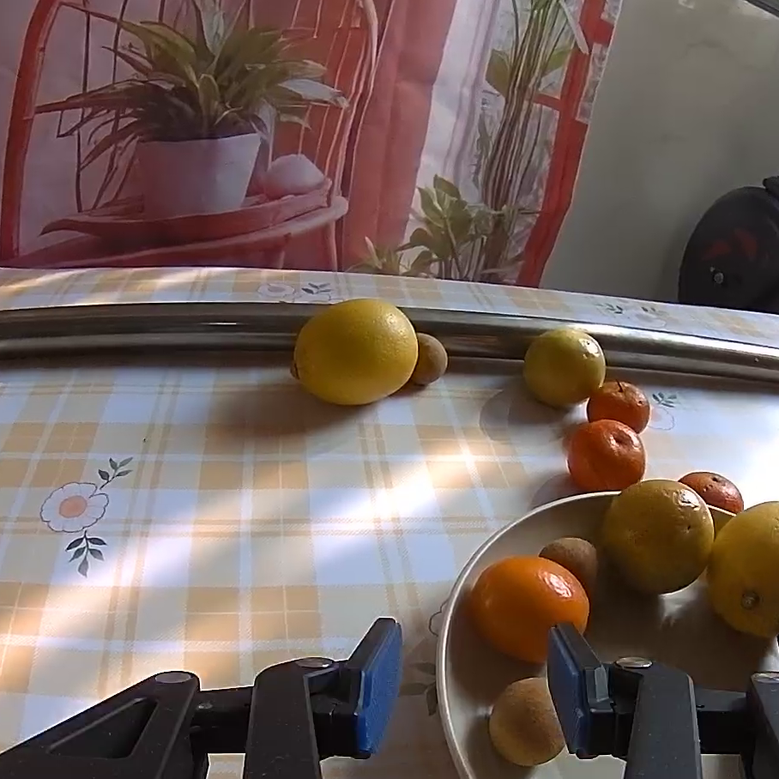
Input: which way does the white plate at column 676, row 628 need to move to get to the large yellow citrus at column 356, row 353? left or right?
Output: left
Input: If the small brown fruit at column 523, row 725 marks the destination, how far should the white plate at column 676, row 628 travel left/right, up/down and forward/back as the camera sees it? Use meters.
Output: 0.066 to the left, 0.013 down, 0.063 back
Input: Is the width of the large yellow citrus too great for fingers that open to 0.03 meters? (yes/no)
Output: Yes
